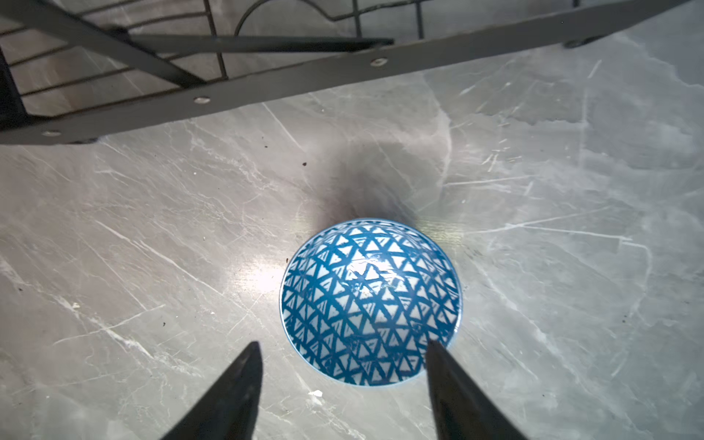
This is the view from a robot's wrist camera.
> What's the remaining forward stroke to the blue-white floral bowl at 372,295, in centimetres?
Around 9.7 cm forward.
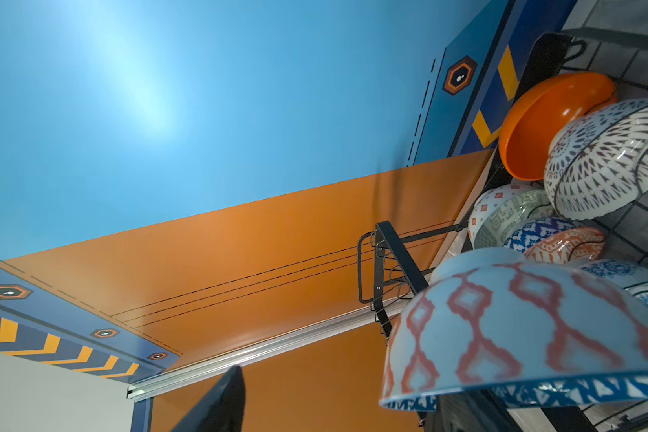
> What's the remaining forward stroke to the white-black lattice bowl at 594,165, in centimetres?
Around 22.1 cm forward.
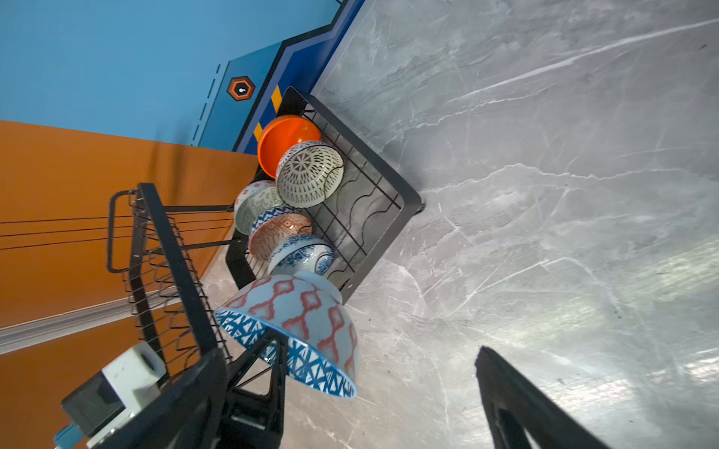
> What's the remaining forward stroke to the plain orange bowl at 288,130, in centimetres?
Around 36.0 cm forward.
